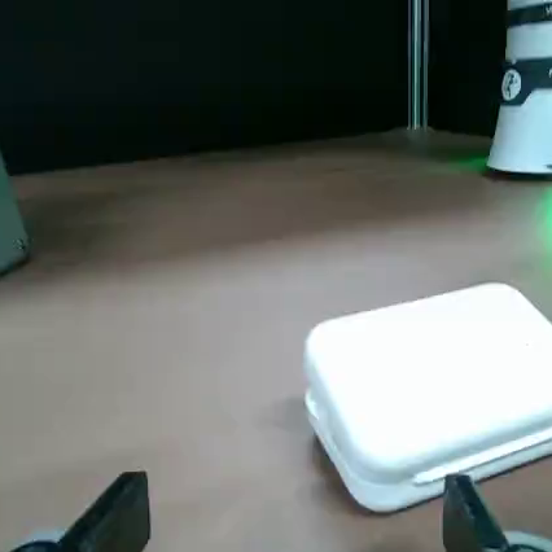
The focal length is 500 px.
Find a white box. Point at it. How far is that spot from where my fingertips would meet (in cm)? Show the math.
Where the fingertips would meet: at (299, 481), depth ≈ 15.6 cm
White box: at (434, 388), depth ≈ 18.7 cm
Ahead = object depth - fingertip depth = 18.7 - 15.6 = 3.1 cm
Right of the fingertips ≈ 4.9 cm
Down from the fingertips ≈ -2.5 cm
Straight-line distance = √(ahead² + right² + down²) = √(3.1² + 4.9² + (-2.5)²) = 6.3 cm
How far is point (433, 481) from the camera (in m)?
0.18
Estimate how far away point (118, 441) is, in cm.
24.1
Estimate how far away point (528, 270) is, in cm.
39.9
